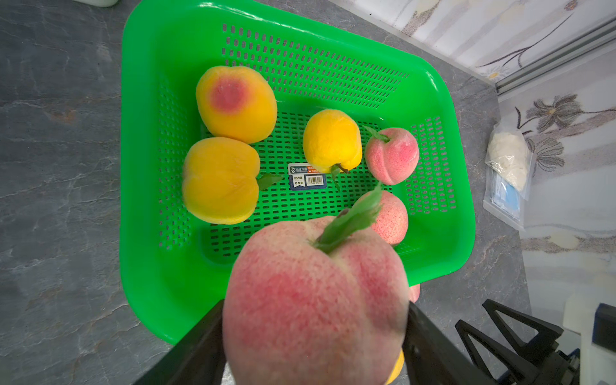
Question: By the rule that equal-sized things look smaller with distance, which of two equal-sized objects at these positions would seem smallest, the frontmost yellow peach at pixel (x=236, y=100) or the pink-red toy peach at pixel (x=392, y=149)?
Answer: the pink-red toy peach

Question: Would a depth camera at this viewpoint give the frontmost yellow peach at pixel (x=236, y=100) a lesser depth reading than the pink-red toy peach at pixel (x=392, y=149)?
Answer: yes

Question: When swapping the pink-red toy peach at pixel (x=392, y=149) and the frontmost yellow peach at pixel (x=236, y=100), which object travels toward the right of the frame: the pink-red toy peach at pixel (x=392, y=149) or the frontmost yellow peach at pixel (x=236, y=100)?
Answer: the frontmost yellow peach

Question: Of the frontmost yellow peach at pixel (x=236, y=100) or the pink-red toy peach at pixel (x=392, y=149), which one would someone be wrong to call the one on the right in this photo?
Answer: the frontmost yellow peach

